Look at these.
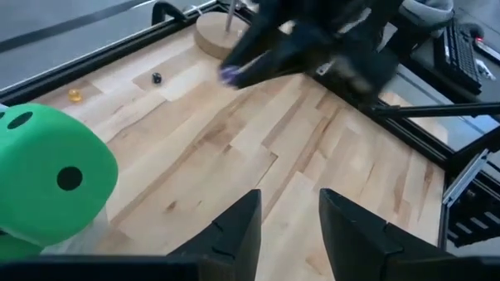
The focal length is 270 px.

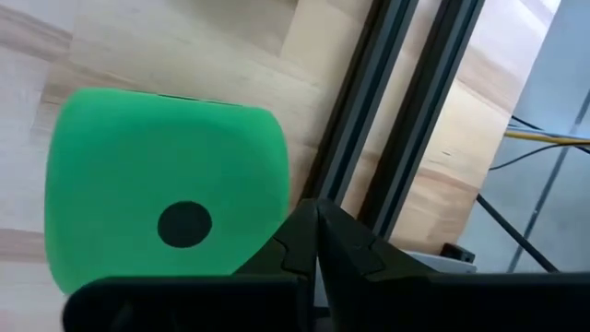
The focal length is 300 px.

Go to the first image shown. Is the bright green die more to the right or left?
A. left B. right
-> A.
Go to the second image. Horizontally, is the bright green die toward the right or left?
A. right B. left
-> B.
